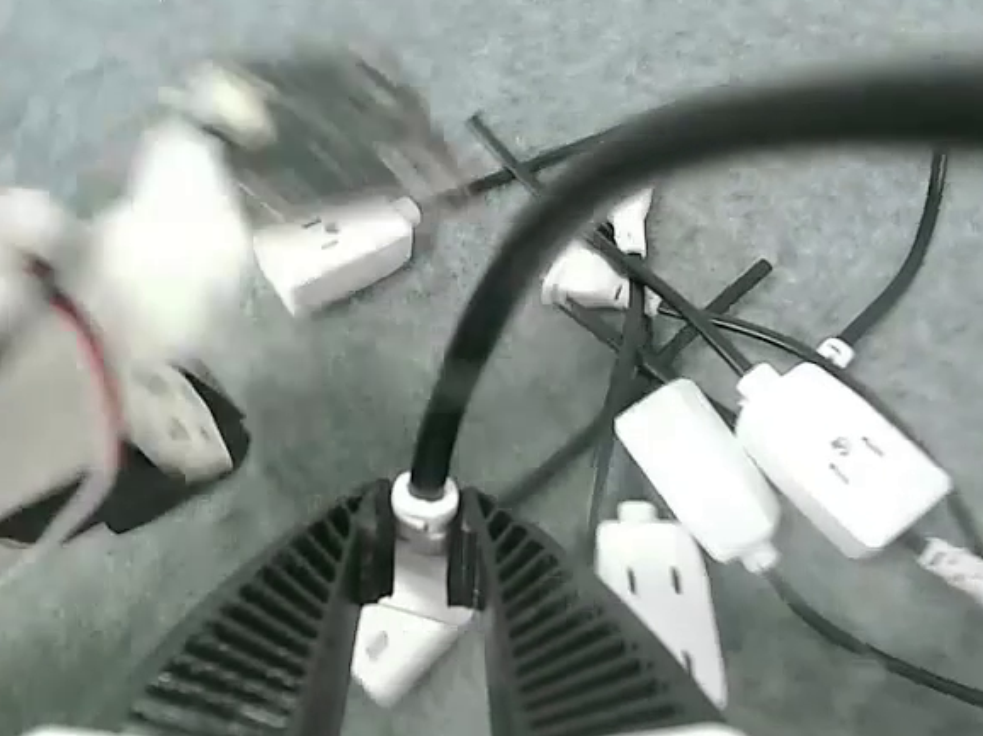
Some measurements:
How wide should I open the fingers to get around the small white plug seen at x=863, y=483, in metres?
0.033 metres
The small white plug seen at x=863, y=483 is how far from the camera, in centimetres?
20.1 centimetres
